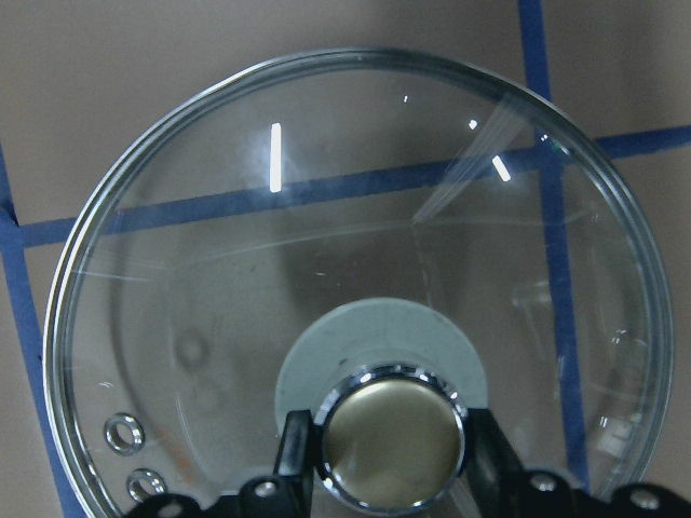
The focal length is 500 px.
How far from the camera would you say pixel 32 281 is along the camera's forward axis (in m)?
0.22

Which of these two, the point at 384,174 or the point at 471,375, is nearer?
the point at 471,375

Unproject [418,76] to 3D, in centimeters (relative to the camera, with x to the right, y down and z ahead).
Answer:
(2.8, -7.4, 20.4)

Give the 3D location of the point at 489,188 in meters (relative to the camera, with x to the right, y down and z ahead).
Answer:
(0.060, -0.030, 0.215)

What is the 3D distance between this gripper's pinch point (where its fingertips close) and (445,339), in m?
0.04

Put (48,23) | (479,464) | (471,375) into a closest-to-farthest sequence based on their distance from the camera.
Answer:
1. (479,464)
2. (471,375)
3. (48,23)

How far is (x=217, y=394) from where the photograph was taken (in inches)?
8.92

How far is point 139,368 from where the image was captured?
0.729 ft

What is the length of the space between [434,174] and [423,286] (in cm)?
4.9

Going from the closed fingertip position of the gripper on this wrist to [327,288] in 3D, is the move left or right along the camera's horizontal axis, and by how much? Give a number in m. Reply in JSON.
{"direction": "left", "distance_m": 0.022}

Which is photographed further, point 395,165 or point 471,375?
point 395,165

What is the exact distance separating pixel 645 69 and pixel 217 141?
0.18 m

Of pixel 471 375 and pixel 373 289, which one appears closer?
pixel 471 375

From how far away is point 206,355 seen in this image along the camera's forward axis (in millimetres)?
223

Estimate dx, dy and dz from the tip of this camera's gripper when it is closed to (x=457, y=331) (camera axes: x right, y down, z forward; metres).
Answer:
(0.023, -0.034, 0.004)

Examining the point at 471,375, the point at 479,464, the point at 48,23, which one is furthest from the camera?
the point at 48,23

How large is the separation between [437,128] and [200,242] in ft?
0.37

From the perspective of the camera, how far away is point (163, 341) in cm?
22.1

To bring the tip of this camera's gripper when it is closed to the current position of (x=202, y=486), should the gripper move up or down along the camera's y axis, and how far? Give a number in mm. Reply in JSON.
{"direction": "down", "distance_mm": 47}

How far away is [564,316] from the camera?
0.736ft

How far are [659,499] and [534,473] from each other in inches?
0.99

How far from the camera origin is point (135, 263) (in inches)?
8.47

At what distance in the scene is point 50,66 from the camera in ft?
0.68

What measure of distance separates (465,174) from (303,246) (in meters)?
0.08

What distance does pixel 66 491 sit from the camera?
22.9cm

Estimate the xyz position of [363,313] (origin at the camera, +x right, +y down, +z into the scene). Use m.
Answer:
(0.004, 0.018, 0.163)

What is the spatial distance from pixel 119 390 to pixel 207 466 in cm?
5.3
